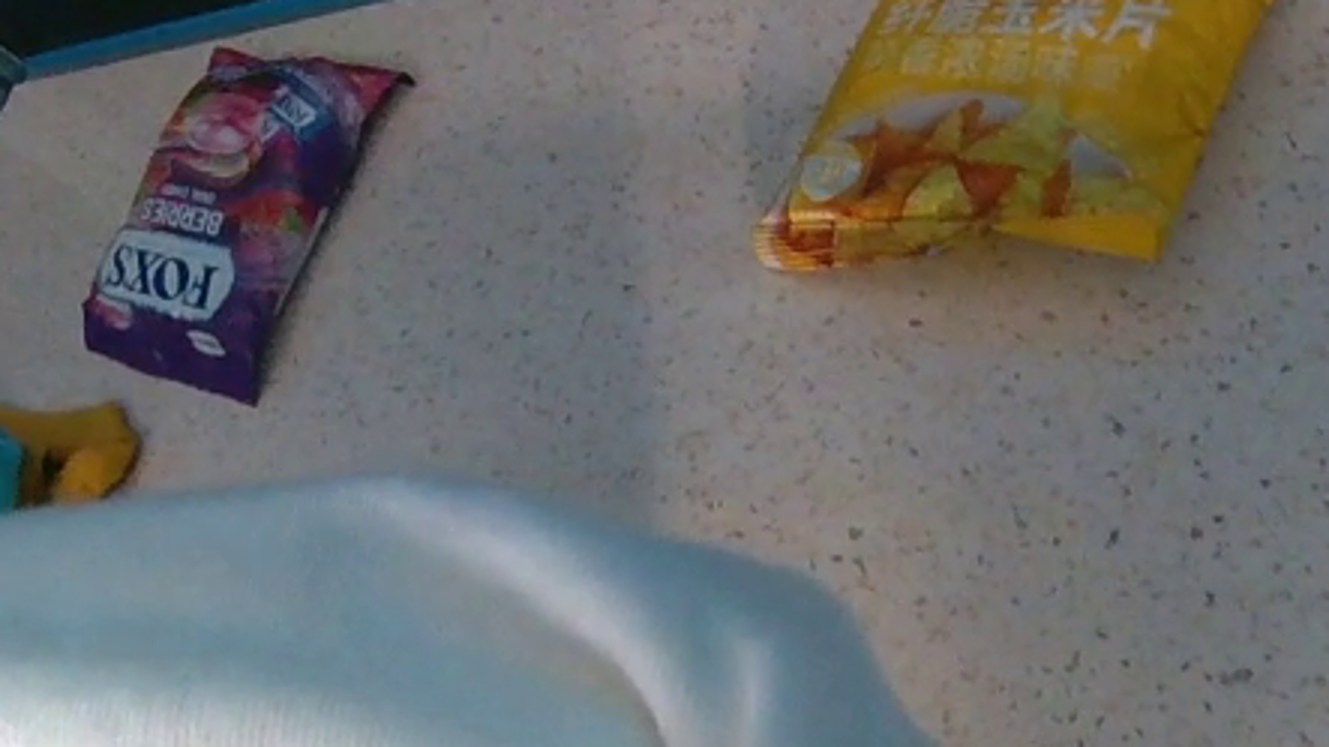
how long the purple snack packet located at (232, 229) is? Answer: 15.7cm
